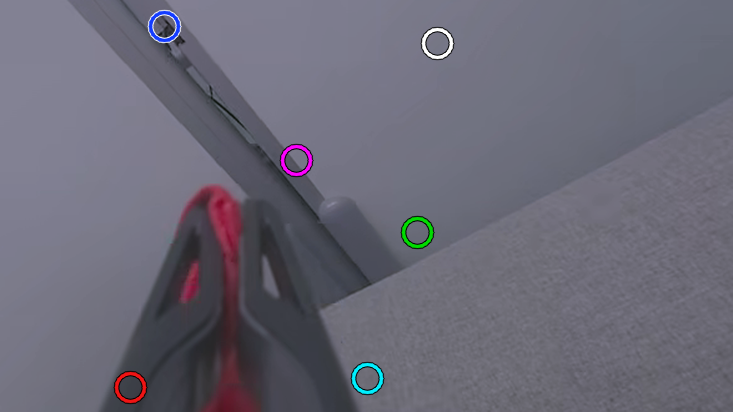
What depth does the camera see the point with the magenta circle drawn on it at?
60.4 centimeters.
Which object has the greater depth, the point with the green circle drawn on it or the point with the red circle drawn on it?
The point with the green circle drawn on it.
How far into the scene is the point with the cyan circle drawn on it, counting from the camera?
32.8 centimeters.
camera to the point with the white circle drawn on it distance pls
55.6 centimeters.
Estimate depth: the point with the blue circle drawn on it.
51.6 centimeters.
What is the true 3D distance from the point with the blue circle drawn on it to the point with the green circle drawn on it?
33.0 centimeters.
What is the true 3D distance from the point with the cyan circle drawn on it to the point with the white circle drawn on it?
33.0 centimeters.
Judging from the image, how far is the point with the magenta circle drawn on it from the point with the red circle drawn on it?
54.4 centimeters.
